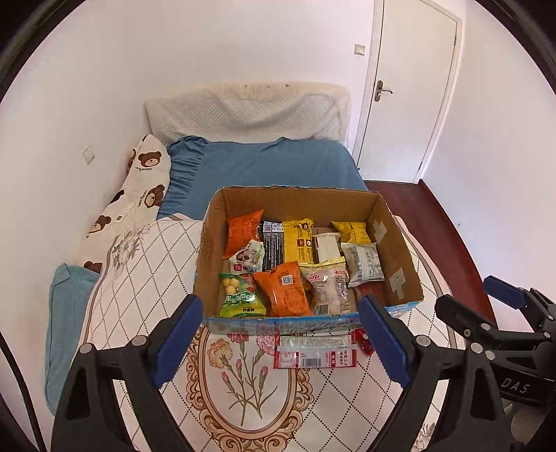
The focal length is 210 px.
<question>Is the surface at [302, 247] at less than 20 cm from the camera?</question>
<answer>No</answer>
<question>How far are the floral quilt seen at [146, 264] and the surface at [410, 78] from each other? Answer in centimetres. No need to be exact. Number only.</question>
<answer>212</answer>
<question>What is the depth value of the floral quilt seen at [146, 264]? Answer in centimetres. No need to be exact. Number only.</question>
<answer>41</answer>
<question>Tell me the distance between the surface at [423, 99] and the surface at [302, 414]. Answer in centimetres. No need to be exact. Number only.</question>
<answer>224</answer>
